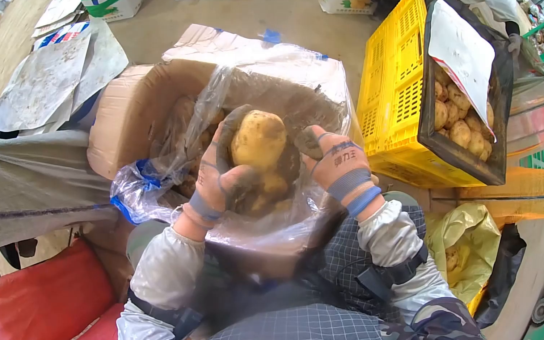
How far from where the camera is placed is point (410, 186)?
0.813 m

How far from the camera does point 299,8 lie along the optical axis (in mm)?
867

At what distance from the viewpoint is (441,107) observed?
38.1 centimetres

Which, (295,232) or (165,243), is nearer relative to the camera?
(165,243)

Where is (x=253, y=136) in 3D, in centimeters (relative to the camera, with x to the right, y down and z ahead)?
(-2.4, -4.2, 27.8)

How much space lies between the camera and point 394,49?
60.4 cm

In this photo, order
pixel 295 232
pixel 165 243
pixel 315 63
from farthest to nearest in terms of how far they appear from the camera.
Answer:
pixel 315 63 → pixel 295 232 → pixel 165 243

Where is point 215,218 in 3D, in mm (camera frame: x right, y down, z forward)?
(-78, 66, 295)

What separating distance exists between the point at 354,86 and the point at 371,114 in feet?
0.712

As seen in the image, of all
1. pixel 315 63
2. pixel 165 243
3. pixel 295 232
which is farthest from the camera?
pixel 315 63

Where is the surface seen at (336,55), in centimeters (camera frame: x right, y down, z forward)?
(28.1, -50.2, 85.9)

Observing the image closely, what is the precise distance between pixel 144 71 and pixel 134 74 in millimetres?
33

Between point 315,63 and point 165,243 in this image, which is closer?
point 165,243

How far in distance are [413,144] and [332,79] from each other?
0.239 meters

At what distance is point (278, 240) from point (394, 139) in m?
0.385

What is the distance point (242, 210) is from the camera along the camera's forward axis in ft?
2.240

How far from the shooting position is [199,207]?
11.25 inches

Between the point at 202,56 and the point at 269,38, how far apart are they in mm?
180

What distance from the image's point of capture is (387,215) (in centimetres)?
28.2

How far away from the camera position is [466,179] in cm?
53.3

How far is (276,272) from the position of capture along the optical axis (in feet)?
1.504

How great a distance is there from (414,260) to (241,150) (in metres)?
0.307
